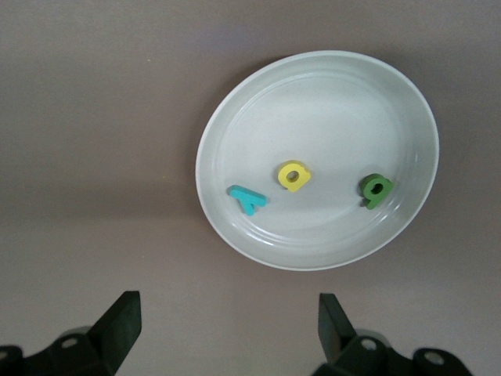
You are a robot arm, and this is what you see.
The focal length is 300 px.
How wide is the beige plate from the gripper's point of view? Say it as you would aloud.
Eight inches.

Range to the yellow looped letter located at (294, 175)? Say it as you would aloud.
Eleven inches.

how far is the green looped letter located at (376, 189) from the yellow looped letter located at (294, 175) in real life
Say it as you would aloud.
Three inches.

